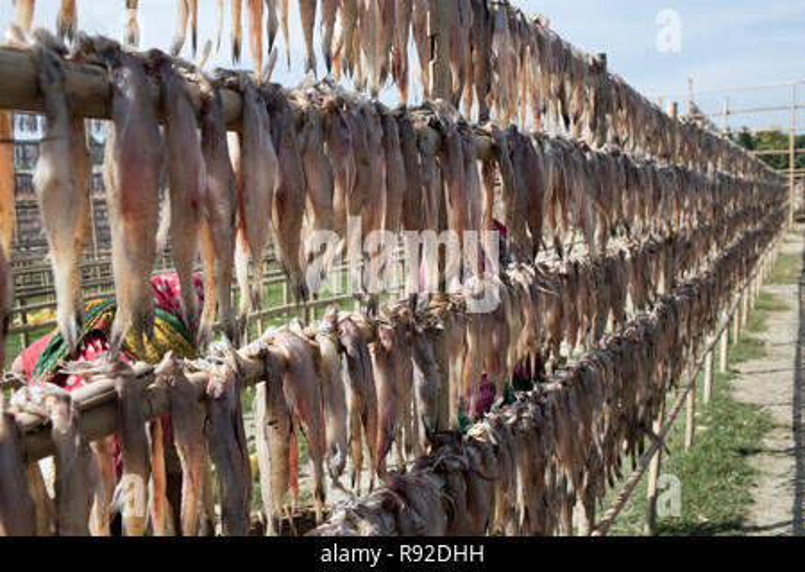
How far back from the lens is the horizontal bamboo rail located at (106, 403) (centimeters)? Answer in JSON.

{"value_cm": 215.0}

